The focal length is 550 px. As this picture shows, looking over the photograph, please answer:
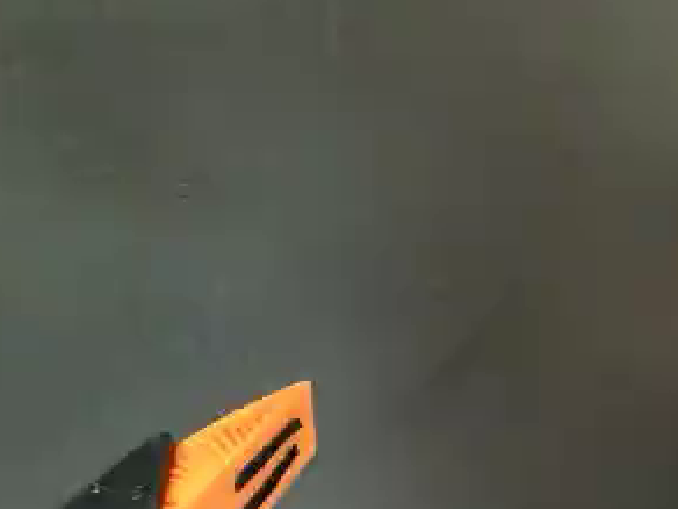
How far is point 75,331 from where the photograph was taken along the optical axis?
26.6cm

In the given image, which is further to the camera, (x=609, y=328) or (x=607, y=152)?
(x=609, y=328)

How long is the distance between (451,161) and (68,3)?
0.528 ft

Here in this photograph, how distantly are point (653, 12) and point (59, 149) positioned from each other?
286 millimetres

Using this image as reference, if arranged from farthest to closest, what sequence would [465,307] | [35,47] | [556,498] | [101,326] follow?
[556,498], [465,307], [101,326], [35,47]

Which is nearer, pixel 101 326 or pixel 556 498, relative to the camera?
pixel 101 326

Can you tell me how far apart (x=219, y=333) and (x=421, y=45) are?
16.4 cm

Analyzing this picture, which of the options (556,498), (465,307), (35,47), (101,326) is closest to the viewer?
(35,47)

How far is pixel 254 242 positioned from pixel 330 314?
6.1 cm

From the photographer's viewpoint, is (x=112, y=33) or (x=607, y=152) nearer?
(x=112, y=33)

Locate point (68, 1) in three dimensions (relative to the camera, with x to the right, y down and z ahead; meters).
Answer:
(-0.081, -0.080, 0.207)

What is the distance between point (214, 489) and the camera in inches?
5.72

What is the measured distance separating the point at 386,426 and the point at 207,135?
21.5 cm

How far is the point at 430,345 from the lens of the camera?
343 mm

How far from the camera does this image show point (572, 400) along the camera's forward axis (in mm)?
434

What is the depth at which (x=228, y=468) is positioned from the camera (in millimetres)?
151

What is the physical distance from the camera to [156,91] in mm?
228

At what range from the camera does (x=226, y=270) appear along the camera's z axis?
27.4cm

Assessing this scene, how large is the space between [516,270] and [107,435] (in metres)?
0.229

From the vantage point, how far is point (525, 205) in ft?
1.029

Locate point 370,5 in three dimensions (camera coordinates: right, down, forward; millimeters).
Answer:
(14, -102, 234)

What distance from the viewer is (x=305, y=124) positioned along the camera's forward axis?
0.251 metres

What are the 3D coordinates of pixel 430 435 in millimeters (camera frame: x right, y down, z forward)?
(64, 127, 387)
